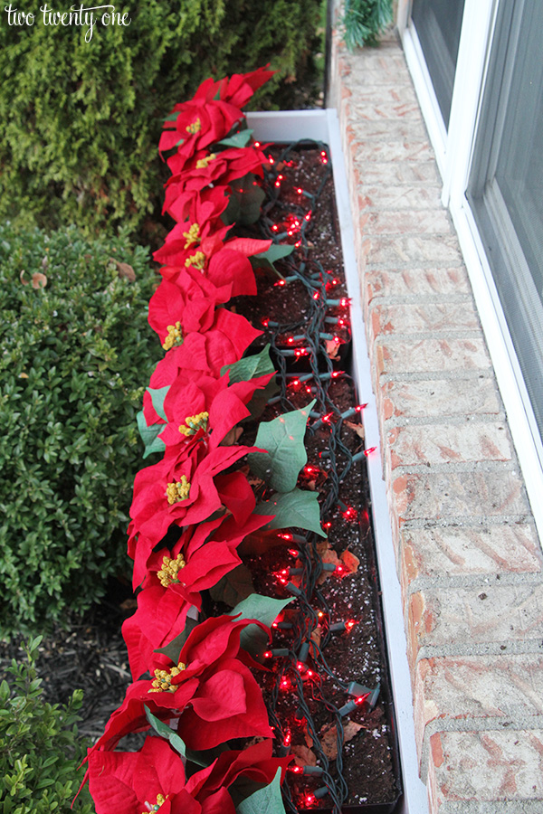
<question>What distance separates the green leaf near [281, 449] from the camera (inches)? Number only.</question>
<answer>49.9</answer>
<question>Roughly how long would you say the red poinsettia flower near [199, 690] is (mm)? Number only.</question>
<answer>210</answer>
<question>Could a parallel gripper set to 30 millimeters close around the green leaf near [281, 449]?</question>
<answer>no</answer>
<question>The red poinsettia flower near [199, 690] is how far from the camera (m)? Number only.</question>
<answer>1.080</answer>
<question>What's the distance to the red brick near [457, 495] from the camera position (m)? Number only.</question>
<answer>1.198</answer>
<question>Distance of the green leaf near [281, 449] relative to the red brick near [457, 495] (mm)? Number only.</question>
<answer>212</answer>
